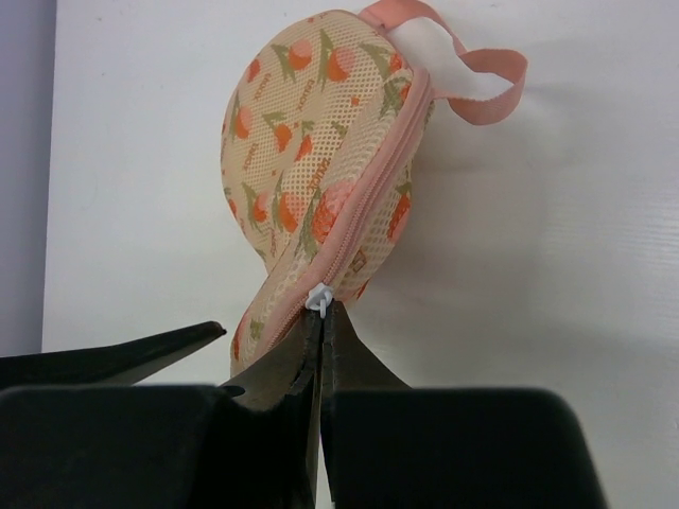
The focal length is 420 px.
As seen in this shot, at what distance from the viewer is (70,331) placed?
0.576 metres

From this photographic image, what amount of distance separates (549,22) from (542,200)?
0.105 meters

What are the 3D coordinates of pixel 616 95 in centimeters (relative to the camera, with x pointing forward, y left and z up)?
(22.4, -14.9, 8.7)

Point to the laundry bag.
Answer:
(317, 179)

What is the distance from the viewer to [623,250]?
8.74 inches

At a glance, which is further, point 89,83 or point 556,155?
point 89,83

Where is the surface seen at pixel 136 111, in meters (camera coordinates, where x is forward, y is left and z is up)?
(0.490, 0.242, 0.172)

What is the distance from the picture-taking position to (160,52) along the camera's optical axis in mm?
465

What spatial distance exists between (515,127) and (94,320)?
0.534 m

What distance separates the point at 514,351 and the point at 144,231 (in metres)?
0.406

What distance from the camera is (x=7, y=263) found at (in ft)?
2.031

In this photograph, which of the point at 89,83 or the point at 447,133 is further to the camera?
the point at 89,83

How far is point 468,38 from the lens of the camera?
270 mm

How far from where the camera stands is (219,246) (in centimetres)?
40.3

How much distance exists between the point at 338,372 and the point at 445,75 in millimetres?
252

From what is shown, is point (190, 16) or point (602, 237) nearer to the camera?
point (602, 237)

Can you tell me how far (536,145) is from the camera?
0.246m

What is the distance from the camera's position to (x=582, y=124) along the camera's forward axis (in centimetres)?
23.3
